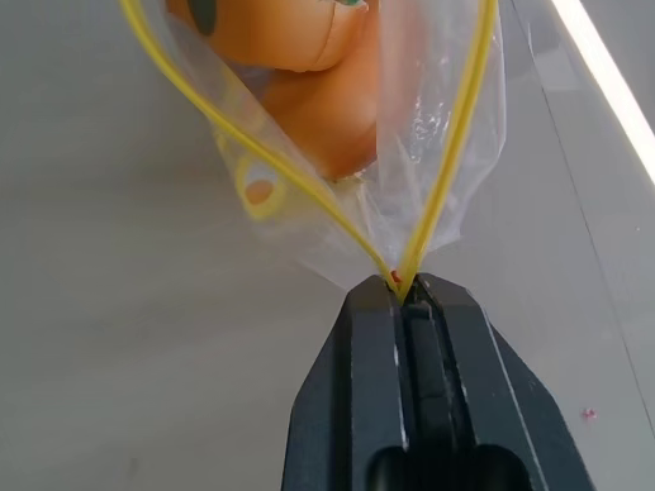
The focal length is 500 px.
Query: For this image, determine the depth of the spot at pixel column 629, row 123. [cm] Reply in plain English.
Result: By my estimate, the spot at pixel column 629, row 123 is 31.9 cm from the camera.
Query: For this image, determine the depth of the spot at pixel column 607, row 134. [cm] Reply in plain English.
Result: By my estimate, the spot at pixel column 607, row 134 is 30.4 cm from the camera.
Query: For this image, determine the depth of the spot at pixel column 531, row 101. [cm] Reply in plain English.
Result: By my estimate, the spot at pixel column 531, row 101 is 27.0 cm from the camera.
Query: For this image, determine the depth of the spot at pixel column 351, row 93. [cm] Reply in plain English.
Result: By my estimate, the spot at pixel column 351, row 93 is 16.4 cm from the camera.
